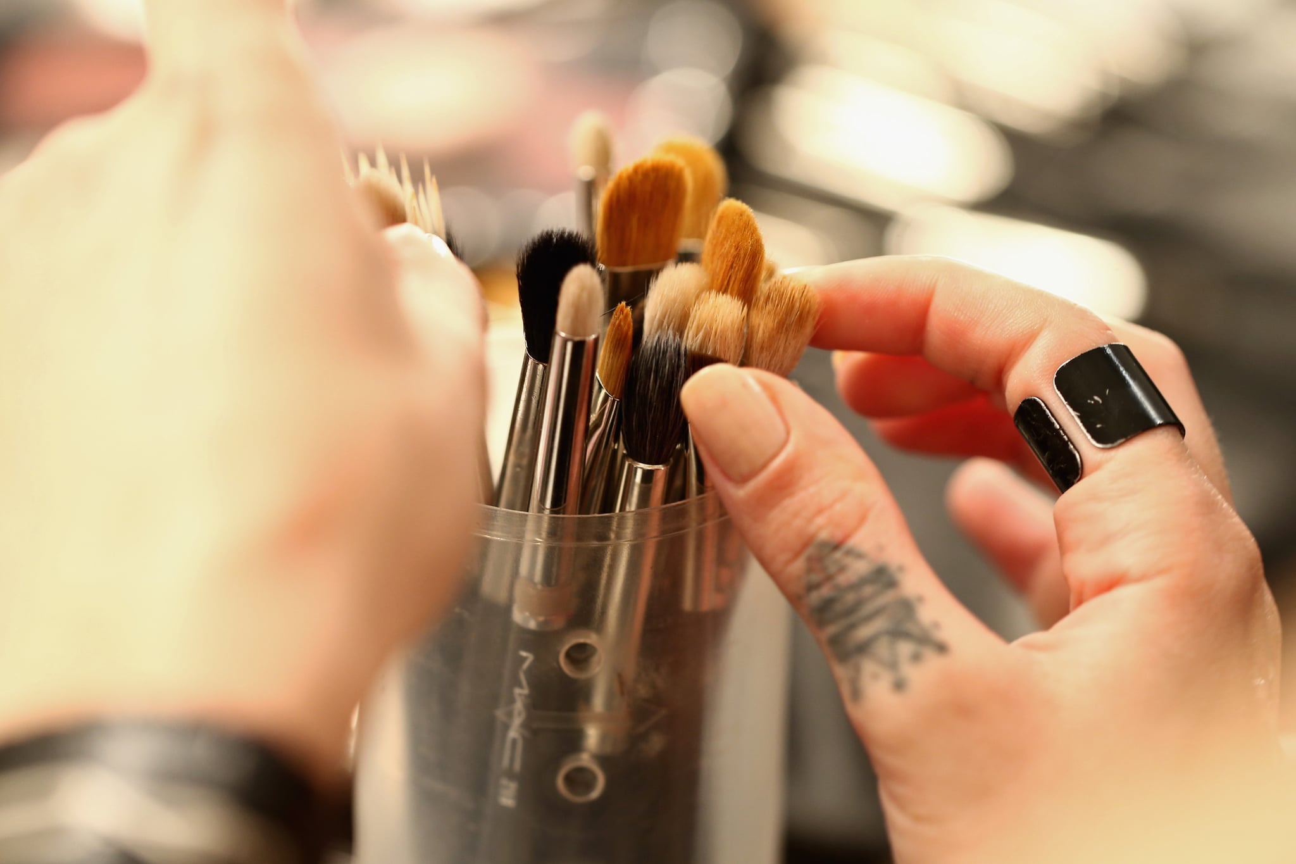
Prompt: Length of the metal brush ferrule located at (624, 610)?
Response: Approximately 43mm.

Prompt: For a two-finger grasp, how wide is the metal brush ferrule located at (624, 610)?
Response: Approximately 7mm.

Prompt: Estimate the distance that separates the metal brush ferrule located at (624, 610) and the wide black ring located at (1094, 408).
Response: Approximately 78mm.

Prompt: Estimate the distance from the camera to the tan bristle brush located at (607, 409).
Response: Approximately 207mm.

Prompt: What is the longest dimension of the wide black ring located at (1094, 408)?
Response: Approximately 21mm.

